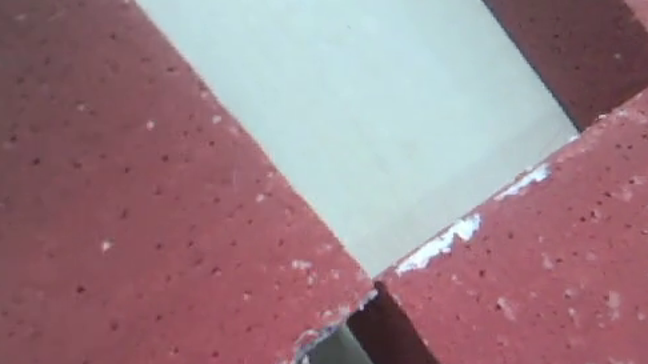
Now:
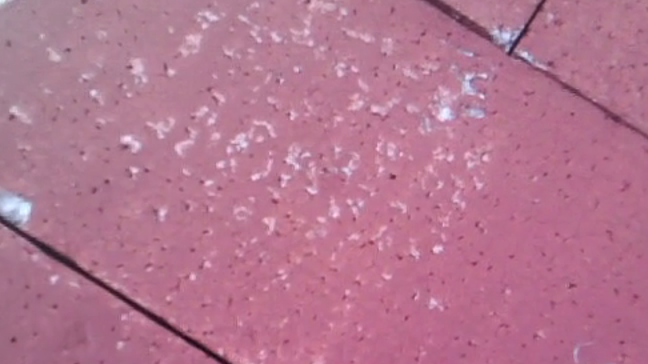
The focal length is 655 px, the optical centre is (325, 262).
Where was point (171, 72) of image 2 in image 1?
[640, 317]
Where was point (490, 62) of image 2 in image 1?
out of view
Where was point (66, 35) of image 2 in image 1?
[561, 246]
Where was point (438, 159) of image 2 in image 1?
out of view
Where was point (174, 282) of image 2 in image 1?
out of view
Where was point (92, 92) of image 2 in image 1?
[571, 310]
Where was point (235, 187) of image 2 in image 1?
out of view
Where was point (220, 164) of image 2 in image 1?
out of view
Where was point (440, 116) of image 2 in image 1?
out of view
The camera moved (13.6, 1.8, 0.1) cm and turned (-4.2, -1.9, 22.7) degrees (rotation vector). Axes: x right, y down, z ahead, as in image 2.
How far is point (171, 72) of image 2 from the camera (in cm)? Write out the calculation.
Match in image 1: (640, 317)
Lens distortion: small
Corrected for the turn = (640, 317) rotated by (4.2, 1.9, -22.7) degrees = (655, 138)
Shift in x = 655 - 171 = 484 px
Pixels from centre = 655 - 325 = 330 px
Depth = (focal length * move right - pixels from centre * move ahead) / shift = (655 * 13.6 - 330 * 0.1) / 484 = (8908 - 33) / 484 = 8875 / 484 = 18.3 cm
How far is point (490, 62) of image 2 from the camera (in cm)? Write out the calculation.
Match in image 1: out of view, so can't triangulate
Depth by eye: about 19.5 cm
